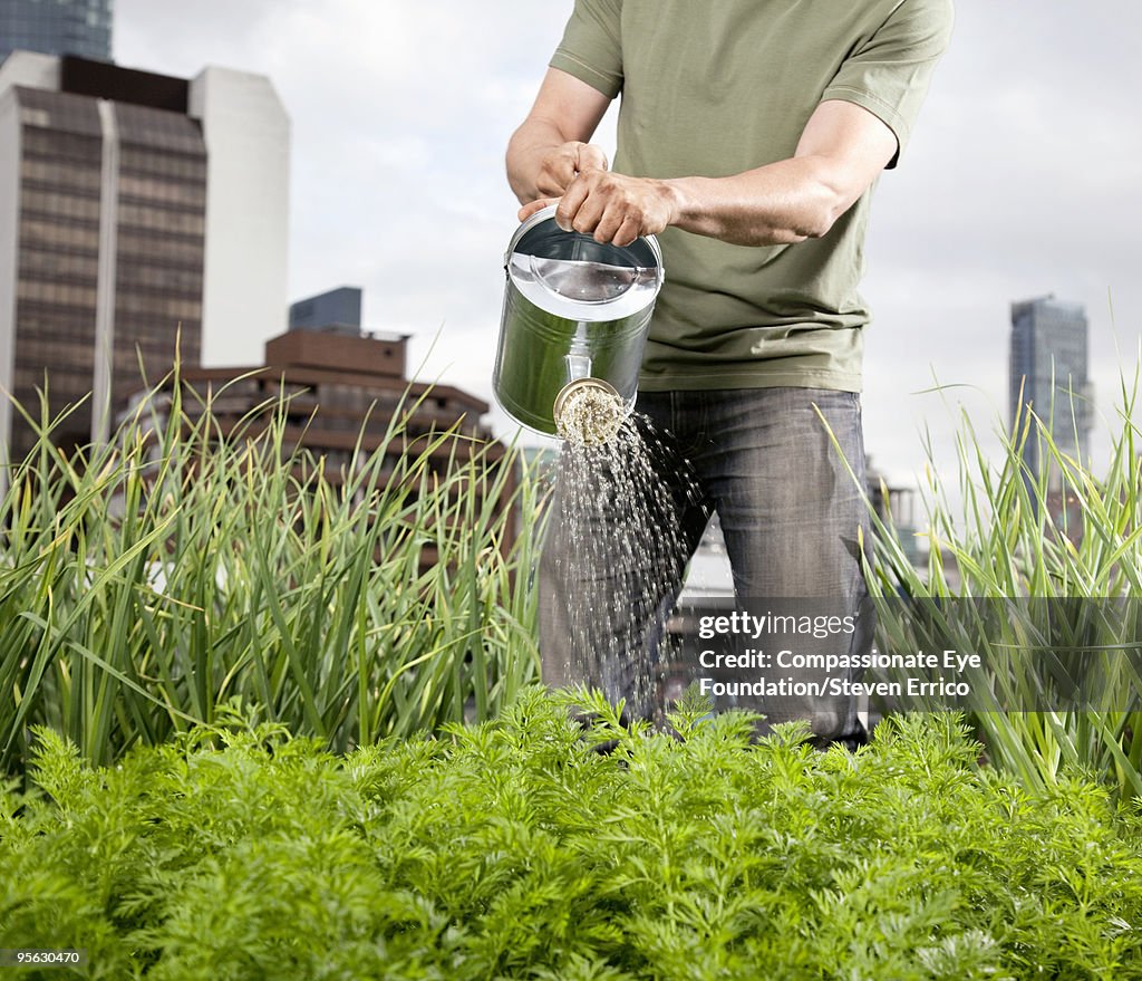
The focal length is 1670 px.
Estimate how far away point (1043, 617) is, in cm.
237.4
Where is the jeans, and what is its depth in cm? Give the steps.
Location: (669, 518)
Edges: (542, 635), (861, 453)
Span in the image = √((861 − 542)² + (635 − 453)²) = 367 px
True span ≈ 52.0 cm
Depth = focal length × true span / span in the image = 1670 × 52.0 / 367 = 236.6 cm
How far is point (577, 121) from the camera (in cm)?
256.1
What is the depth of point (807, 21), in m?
2.332
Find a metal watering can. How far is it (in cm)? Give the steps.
Location: (572, 321)
Edges: (548, 433), (592, 239)
Span in the image = √((592 − 548)² + (433 − 239)²) = 199 px
True span ≈ 26.0 cm
Depth = focal length × true span / span in the image = 1670 × 26.0 / 199 = 218.2 cm
